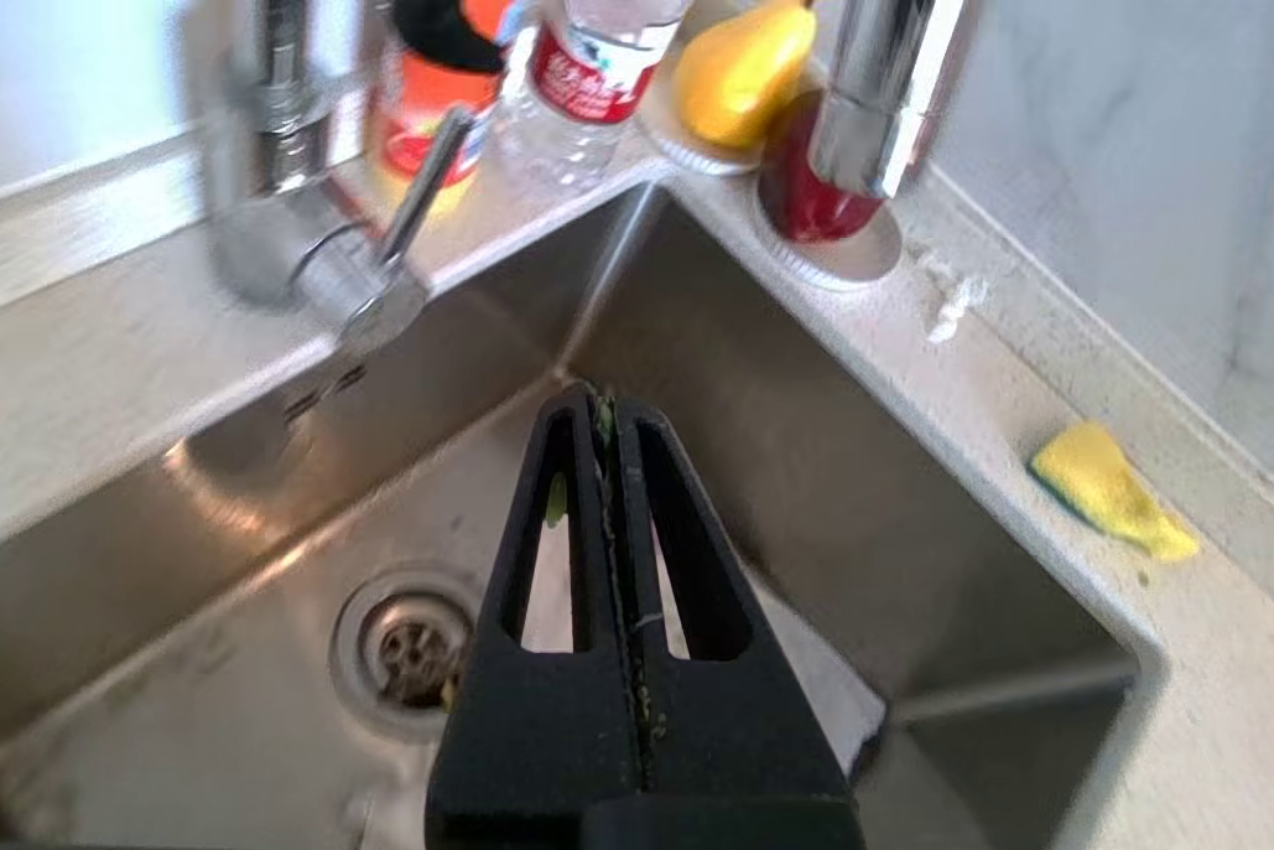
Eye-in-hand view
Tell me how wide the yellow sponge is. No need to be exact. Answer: I'd put it at 0.04 metres.
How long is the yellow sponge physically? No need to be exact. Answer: Somewhere around 0.09 metres.
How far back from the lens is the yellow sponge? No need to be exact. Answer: 0.45 metres from the camera.
